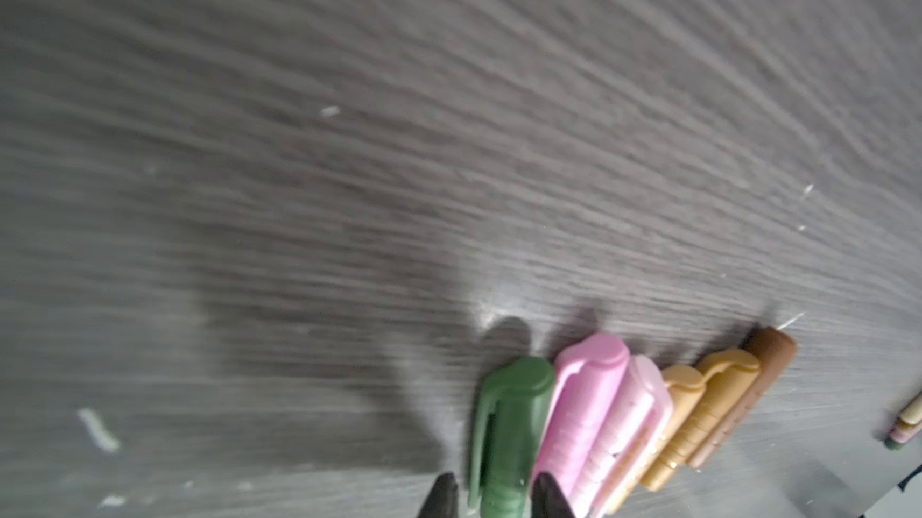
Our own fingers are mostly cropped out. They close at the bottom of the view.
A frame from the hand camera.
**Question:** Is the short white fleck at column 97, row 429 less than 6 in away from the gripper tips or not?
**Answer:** yes

